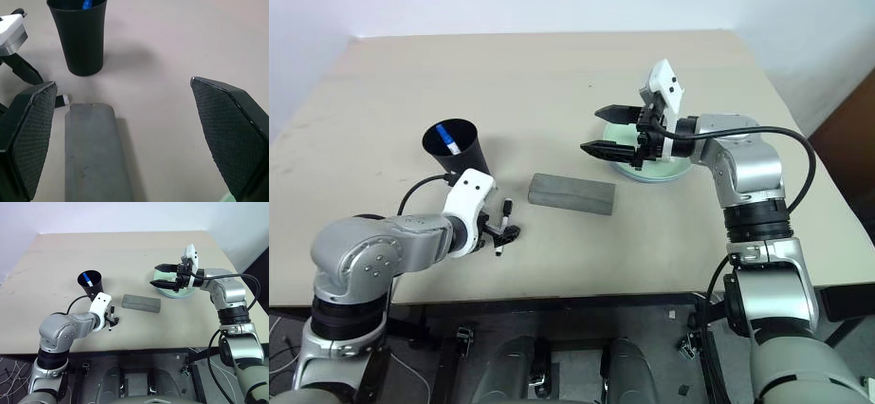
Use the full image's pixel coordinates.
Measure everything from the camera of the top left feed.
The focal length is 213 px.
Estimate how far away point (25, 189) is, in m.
0.066
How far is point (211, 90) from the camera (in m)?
0.085
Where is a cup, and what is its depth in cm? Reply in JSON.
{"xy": [78, 32], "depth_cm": 27.8}
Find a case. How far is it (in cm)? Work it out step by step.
Location: (93, 150)
Edge pixels: (65, 153), (123, 153)
Size in the image = 123 - 65 = 58 px
Actual size ~ 5.6 cm
Depth = focal length * actual size / size in the image = 213 * 5.6 / 58 = 20.6 cm
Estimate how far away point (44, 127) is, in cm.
8.4
